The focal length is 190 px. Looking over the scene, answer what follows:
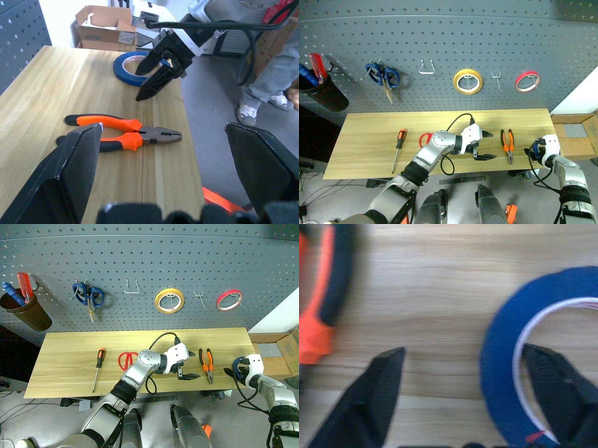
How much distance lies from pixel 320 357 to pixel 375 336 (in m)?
0.037

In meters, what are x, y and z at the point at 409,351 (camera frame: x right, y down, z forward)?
(-0.023, 0.009, 0.114)

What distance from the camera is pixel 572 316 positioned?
0.112m

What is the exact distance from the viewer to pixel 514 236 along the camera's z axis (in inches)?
4.61

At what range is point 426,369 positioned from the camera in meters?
0.113

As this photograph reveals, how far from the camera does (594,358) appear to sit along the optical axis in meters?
0.109

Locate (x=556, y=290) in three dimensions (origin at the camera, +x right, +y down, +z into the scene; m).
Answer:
(0.063, -0.027, 0.105)

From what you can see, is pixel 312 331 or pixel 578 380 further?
pixel 312 331

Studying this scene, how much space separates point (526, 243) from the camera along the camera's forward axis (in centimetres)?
11.7

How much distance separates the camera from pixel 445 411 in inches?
4.34

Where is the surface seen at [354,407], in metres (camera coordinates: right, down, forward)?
(-0.031, 0.024, 0.060)

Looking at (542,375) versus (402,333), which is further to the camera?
(402,333)

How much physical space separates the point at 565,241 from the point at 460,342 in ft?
0.311

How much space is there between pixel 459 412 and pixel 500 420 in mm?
24

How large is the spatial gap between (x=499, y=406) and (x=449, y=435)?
0.115ft

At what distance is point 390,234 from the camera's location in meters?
0.118

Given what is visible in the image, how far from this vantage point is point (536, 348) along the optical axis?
0.297ft

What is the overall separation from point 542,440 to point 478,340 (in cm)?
6.2

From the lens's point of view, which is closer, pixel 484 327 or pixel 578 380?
pixel 578 380

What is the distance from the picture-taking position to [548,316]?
0.112 metres

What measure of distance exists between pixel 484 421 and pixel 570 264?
0.114 metres
